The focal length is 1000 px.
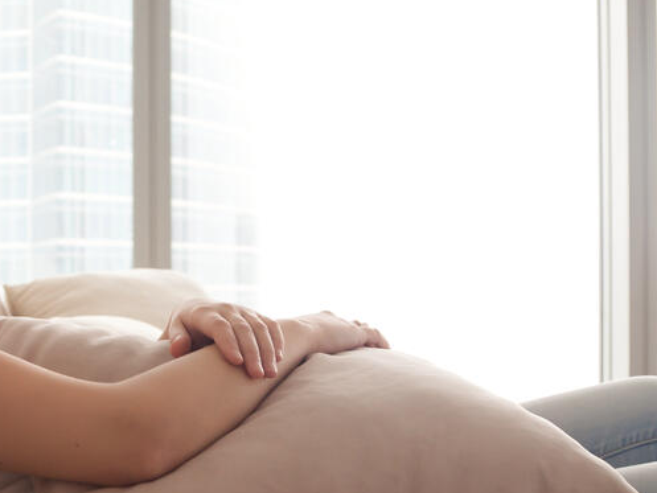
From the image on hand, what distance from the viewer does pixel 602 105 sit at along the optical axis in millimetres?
3129

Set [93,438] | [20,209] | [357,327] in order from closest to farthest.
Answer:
[93,438], [357,327], [20,209]

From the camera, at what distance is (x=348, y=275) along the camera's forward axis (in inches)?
117

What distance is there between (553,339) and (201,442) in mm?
2425

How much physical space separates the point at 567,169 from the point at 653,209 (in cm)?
29

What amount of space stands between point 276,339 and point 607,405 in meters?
0.47

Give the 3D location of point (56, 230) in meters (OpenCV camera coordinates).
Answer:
(-0.75, -0.04, 2.74)

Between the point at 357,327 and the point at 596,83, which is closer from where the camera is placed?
the point at 357,327

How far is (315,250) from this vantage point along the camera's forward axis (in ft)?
9.68

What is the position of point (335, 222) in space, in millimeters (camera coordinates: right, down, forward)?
(17, -69, 2962)

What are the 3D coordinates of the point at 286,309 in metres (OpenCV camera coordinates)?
(-0.13, 0.19, 2.94)

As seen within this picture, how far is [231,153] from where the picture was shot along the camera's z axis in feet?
9.44

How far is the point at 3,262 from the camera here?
8.98 ft

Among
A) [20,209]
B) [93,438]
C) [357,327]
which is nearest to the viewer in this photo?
[93,438]

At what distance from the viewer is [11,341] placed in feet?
2.99

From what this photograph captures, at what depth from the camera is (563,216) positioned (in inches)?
122

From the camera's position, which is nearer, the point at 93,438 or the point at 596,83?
the point at 93,438

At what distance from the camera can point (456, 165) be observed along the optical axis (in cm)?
303

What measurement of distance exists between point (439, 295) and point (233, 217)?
66 centimetres

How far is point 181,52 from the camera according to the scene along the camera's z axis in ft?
9.39

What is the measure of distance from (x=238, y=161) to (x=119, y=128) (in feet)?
1.15

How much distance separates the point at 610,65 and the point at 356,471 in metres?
2.58
